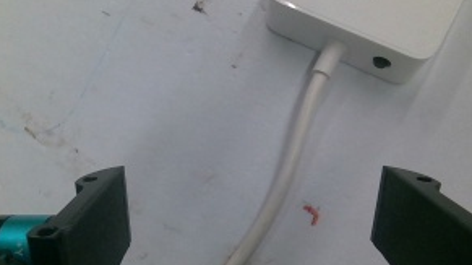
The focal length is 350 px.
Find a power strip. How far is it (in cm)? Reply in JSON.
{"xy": [391, 25], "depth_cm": 16.2}
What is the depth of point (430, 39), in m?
0.159
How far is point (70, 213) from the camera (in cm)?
8.0
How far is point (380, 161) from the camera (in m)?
0.185
